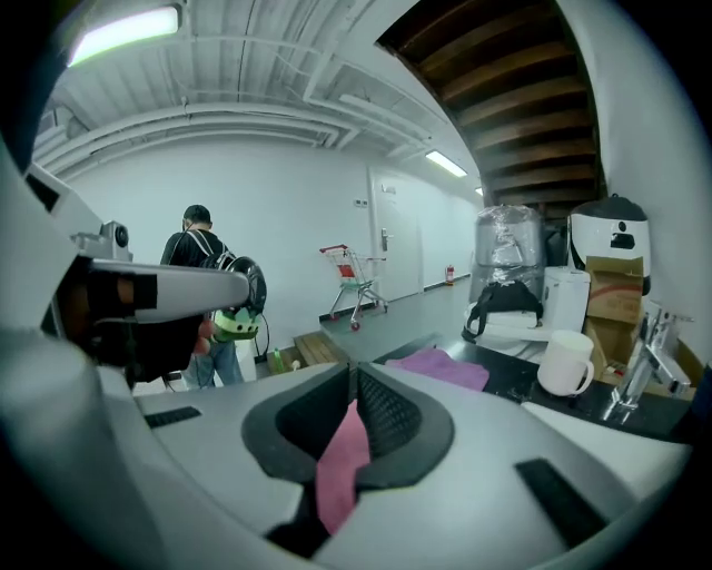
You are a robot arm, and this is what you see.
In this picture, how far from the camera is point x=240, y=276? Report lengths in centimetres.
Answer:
10.6
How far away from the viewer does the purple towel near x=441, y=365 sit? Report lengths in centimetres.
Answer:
28.3
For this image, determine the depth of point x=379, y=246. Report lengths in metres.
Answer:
2.363
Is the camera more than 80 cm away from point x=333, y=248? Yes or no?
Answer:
yes
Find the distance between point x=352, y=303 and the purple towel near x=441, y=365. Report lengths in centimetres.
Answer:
192.3
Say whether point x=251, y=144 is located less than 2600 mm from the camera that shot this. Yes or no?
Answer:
yes
